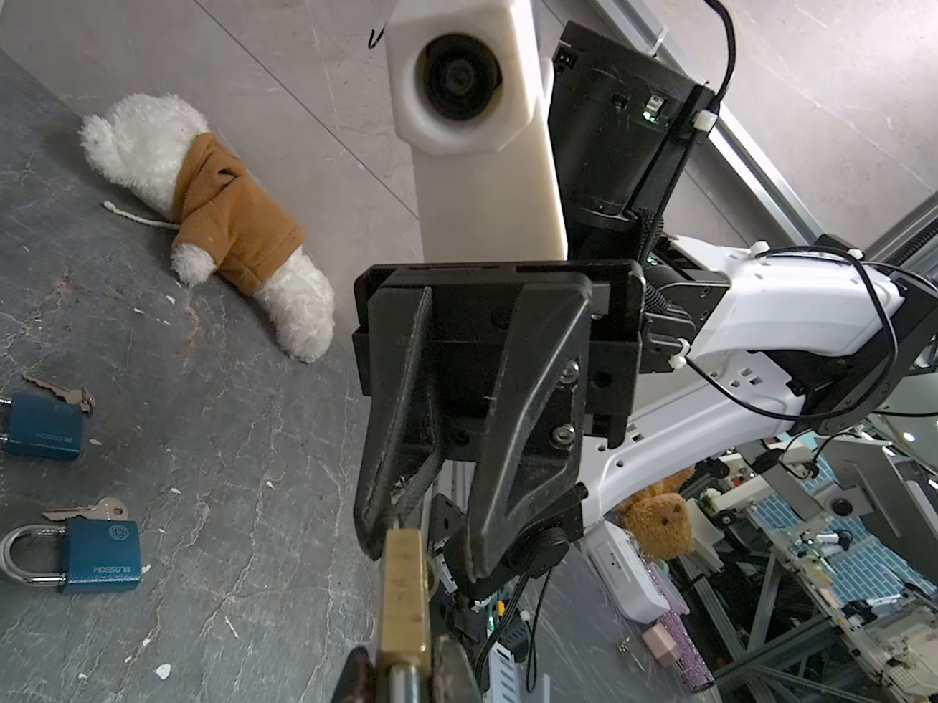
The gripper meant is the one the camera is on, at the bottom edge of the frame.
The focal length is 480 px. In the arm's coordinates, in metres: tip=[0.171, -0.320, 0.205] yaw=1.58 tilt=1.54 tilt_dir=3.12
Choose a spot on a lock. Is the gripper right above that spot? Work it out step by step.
Lock: pixel (100, 542)
Going straight down, the gripper lands: below the image
Gap right in the image ≈ -0.073 m
Gap up in the image ≈ 0.137 m
Image right, in the arm's axes = (cos(yaw), sin(yaw)) = (cos(1.58), sin(1.58)) = (-0.009, 1.000)
Image up, in the arm's axes = (-sin(yaw), cos(yaw)) = (-1.000, -0.009)
Move = gap right × image right + gap up × image up = -0.073 × (-0.009, 1.000) + 0.137 × (-1.000, -0.009) = (-0.136, -0.074) m
New position = tip + move = (0.171, -0.320) + (-0.136, -0.074) = (0.035, -0.394) m
Length of the move = √((-0.136)² + (-0.074)²) = 0.155 m
Lined up (within 0.02 m)? 0.155 ≥ 0.02, so no
